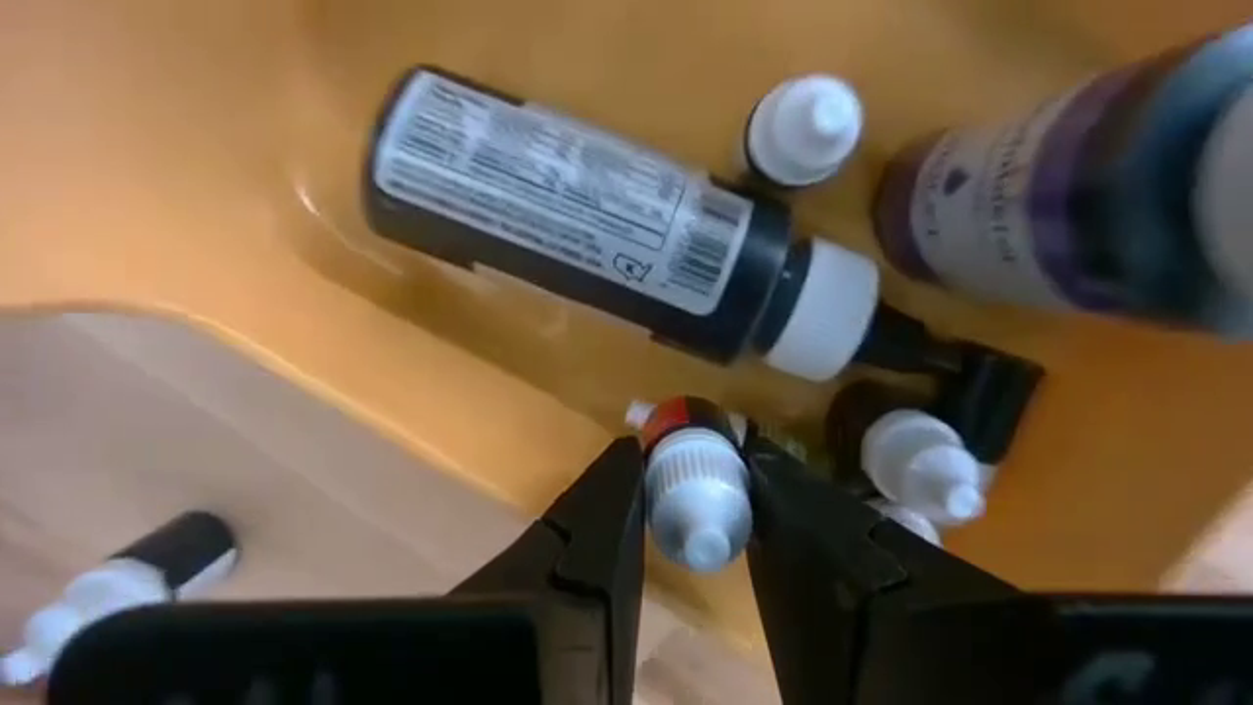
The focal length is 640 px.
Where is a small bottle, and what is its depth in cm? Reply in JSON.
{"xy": [803, 130], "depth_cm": 9.6}
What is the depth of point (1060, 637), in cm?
3.6
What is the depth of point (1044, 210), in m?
0.080
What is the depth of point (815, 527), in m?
0.072
